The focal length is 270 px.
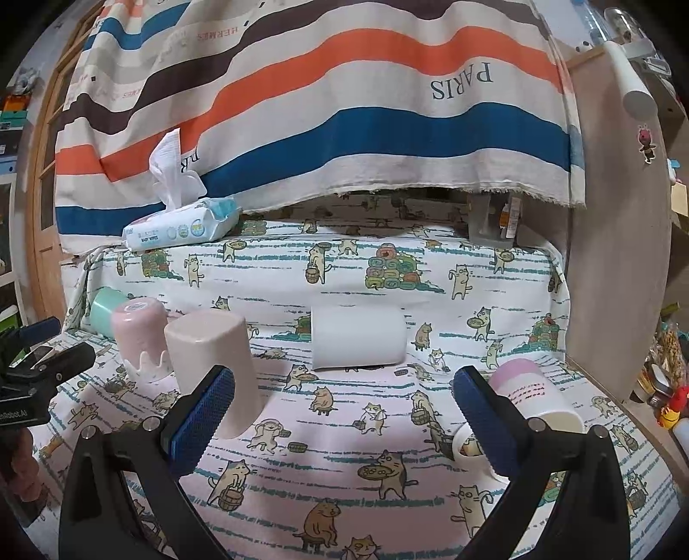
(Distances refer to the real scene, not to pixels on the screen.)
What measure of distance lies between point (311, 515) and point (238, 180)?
1.526 feet

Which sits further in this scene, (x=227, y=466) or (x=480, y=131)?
(x=480, y=131)

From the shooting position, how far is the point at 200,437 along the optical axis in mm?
72

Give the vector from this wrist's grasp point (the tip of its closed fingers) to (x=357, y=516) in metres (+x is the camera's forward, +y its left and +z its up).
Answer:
(0.002, -0.008, -0.117)

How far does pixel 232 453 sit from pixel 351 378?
16.4 cm

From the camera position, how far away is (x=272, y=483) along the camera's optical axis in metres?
0.157

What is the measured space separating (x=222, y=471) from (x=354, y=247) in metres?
0.297

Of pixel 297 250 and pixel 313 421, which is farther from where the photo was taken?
pixel 297 250

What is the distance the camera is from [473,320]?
1.197 feet

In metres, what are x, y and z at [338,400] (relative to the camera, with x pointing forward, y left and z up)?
(0.263, 0.006, -0.116)

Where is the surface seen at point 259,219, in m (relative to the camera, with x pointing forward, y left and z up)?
(0.464, 0.158, 0.132)

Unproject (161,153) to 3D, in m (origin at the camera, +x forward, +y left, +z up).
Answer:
(0.312, 0.298, 0.223)

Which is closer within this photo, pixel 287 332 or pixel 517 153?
pixel 517 153

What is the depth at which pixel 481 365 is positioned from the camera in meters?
0.354

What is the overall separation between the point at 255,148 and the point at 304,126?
3.61 inches

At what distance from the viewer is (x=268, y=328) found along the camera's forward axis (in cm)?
39.0

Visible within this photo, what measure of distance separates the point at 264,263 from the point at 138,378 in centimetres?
23.9

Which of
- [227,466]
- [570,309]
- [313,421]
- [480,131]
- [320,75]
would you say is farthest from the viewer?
[570,309]

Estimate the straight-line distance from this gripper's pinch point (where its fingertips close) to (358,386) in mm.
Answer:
173

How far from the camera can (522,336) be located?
36.3 centimetres

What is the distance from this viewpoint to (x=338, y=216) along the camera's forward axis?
0.485 meters

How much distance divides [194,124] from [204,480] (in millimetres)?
546

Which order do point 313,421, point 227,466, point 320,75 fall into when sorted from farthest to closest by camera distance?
point 320,75, point 313,421, point 227,466

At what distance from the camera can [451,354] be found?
0.365 meters

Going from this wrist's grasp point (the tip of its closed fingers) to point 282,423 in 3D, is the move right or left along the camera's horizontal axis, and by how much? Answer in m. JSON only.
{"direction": "left", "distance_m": 0.060}

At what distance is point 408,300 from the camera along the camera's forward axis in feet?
1.167

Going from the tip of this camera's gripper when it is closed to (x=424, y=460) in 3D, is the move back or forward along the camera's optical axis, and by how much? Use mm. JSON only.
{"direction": "forward", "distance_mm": 49}
